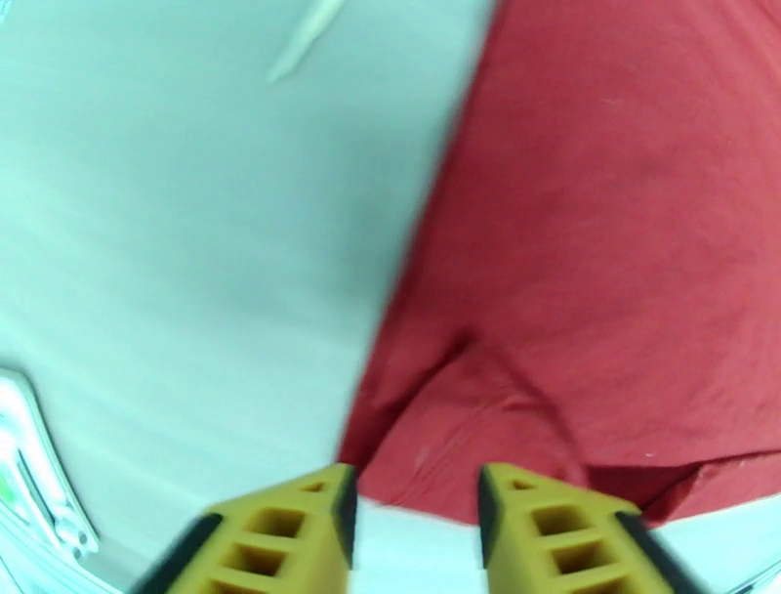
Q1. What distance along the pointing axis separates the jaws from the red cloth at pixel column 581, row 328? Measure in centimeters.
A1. 6.0cm

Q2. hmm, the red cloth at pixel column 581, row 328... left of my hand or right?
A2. right

